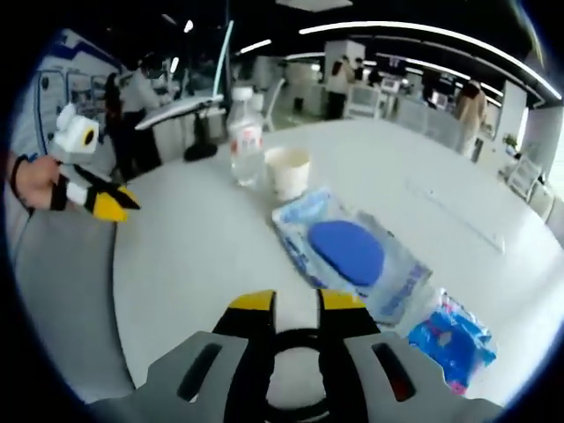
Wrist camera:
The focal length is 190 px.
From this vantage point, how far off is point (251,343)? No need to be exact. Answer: The depth is 6 cm.
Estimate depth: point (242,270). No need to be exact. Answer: The depth is 20 cm.
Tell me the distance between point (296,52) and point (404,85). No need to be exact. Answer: Around 248 cm.
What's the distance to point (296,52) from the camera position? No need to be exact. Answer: 318 cm or so.
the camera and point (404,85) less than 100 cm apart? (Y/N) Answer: N
